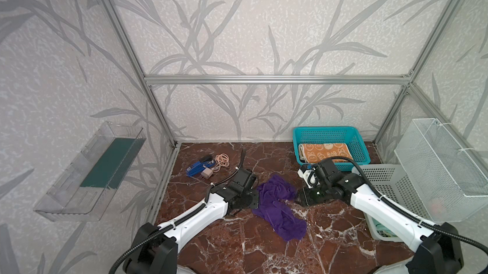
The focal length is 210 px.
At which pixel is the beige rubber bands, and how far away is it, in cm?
(222, 160), 114.8 cm
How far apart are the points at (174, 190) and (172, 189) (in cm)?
0.8
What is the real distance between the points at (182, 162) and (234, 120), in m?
0.363
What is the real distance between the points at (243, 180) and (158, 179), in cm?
69.1
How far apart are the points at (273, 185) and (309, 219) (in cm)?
22.0
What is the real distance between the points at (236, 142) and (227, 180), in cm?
59.7
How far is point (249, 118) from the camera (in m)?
1.176
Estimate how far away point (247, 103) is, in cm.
110.1
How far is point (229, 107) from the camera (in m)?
1.115
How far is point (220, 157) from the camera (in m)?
1.147
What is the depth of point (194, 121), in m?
1.178
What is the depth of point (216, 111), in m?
1.135
